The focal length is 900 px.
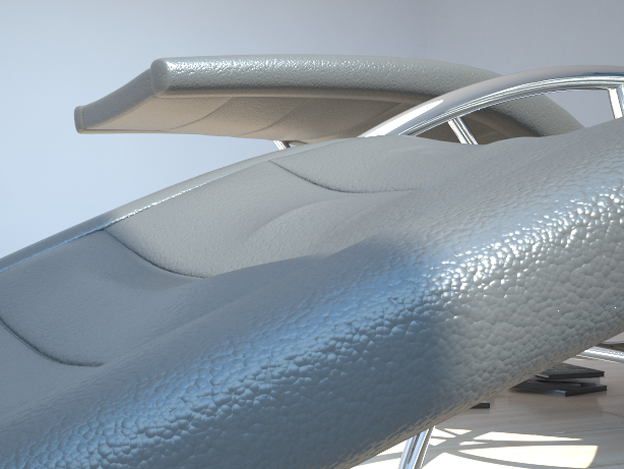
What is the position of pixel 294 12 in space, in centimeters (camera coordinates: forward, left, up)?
(664, 13, 160)

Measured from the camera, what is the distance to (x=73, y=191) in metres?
5.92

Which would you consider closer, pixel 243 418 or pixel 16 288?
pixel 243 418

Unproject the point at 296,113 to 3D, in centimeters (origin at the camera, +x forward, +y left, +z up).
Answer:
(150, 3, 20)

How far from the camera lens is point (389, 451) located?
1.83m

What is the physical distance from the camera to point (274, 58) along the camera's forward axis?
1.33m

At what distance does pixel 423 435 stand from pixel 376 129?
0.52 meters

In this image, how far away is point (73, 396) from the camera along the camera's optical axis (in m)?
0.27

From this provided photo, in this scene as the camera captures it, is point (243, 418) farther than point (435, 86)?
No

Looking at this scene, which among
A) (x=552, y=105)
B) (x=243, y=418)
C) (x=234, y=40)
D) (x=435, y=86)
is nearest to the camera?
(x=243, y=418)

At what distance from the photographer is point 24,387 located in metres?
0.36

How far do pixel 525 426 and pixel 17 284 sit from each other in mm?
1621

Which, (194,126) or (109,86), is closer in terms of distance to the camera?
(194,126)

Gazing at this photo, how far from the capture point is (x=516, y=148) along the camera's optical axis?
25.1 inches

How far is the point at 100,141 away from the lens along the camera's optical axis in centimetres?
600

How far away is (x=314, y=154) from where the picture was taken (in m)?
0.87

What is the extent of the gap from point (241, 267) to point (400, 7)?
22.1 feet

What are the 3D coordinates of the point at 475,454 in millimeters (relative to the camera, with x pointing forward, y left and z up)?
(1818, -327, -442)

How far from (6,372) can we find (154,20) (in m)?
6.00

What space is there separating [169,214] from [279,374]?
1.74ft

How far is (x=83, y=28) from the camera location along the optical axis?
5949mm

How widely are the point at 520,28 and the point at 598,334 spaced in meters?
6.17

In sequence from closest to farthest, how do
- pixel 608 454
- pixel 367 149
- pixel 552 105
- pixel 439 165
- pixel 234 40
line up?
pixel 439 165
pixel 367 149
pixel 552 105
pixel 608 454
pixel 234 40
